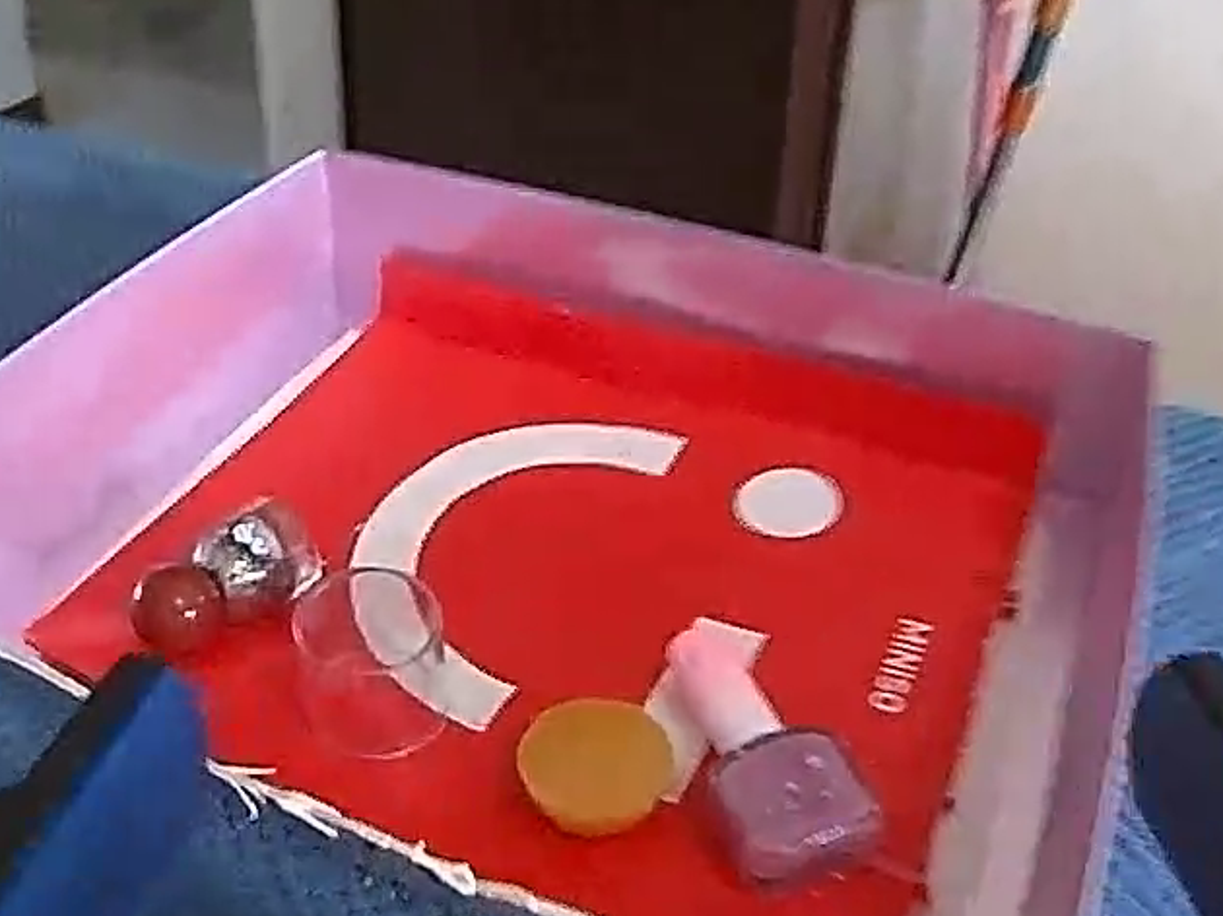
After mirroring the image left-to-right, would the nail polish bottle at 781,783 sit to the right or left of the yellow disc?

Left.

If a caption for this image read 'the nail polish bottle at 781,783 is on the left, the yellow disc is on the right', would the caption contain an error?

Yes.

